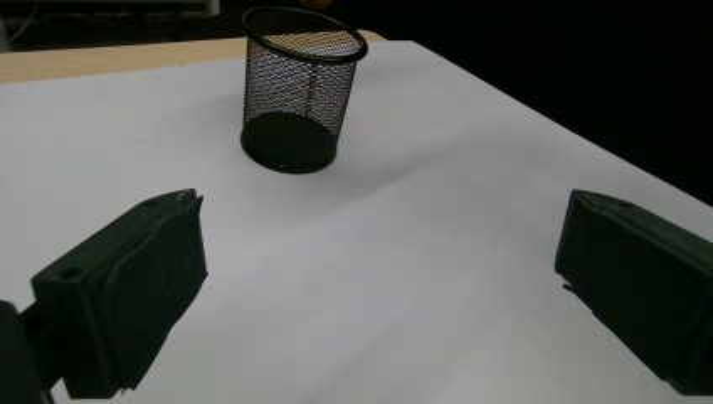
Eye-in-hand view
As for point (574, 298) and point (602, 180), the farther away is point (602, 180).
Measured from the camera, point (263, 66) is 244 mm away.
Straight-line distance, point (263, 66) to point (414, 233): 160 mm.
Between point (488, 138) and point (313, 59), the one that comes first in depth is point (313, 59).
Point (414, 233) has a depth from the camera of 279 mm.
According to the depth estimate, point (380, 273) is 242 mm from the camera.
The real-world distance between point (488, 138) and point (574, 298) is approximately 212 mm.
